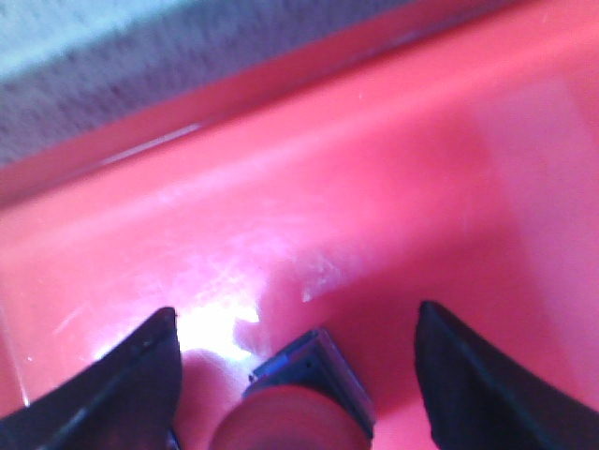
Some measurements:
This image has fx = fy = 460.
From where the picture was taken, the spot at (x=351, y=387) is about 15.4 cm away.
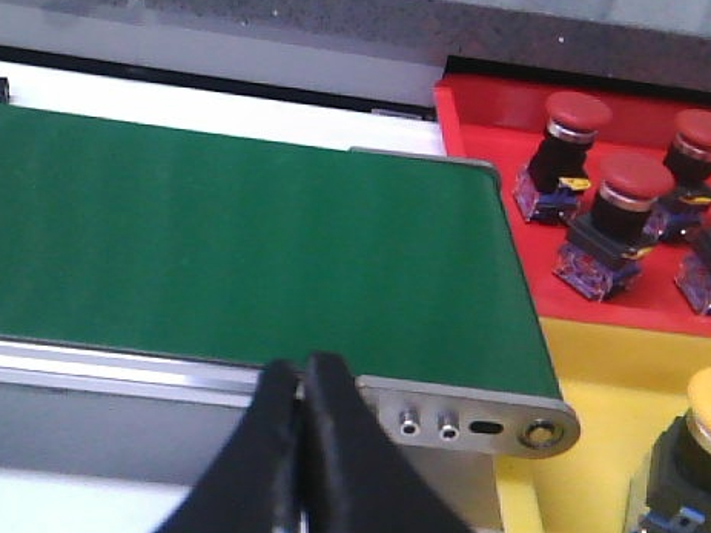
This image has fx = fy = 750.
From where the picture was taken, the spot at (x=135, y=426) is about 27.8 cm away.
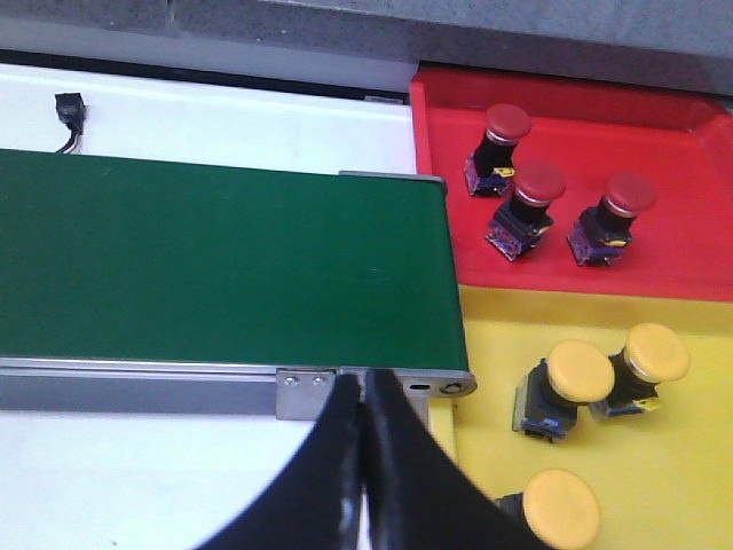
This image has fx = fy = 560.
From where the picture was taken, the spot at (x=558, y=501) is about 27.3 cm away.
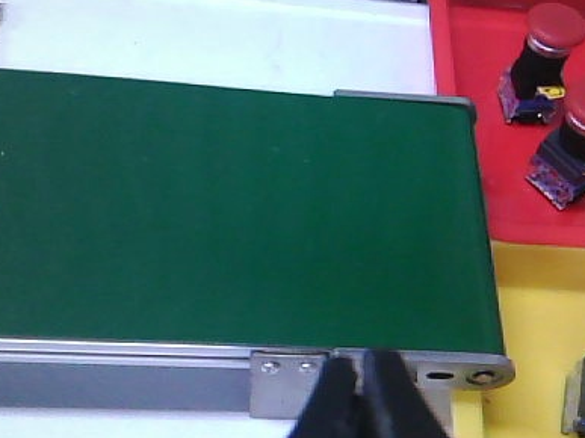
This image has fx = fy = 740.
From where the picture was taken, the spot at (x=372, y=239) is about 34.4 cm away.
